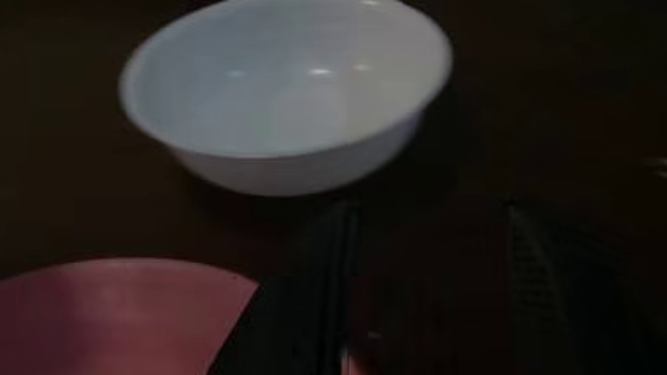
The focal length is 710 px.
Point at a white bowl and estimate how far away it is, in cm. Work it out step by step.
Position in the image: (284, 94)
Edges: (121, 91), (439, 91)
Size in the image = 439 - 121 = 318 px
Real size ≈ 15.6 cm
Distance from the camera = focal length × real size / size in the image = 710 × 15.6 / 318 = 34.8 cm
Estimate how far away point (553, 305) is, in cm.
8.2
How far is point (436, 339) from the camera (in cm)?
27.1
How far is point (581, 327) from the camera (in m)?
0.076
